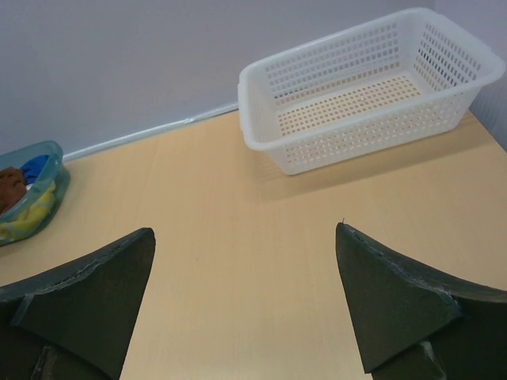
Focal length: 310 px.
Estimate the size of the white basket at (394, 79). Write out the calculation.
Real size ~ 33.1 cm
Edge pixels: (241, 123), (491, 52)
Apparent size = sqrt((491 - 241)**2 + (123 - 52)**2) = 260 px
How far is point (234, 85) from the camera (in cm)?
71.0
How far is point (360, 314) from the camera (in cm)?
11.6
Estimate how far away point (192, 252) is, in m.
0.481
